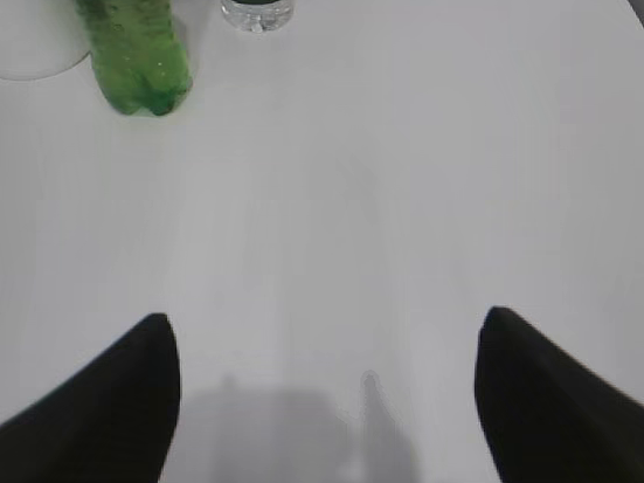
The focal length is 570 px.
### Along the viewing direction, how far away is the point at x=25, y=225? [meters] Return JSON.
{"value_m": 0.291}

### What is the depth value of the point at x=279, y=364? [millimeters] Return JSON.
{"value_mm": 248}

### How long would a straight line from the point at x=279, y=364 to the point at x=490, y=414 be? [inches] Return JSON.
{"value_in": 5.7}

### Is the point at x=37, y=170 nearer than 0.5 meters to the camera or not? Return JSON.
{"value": true}

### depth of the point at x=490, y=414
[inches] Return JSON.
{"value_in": 4.4}

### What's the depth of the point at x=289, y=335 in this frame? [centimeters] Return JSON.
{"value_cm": 25.6}

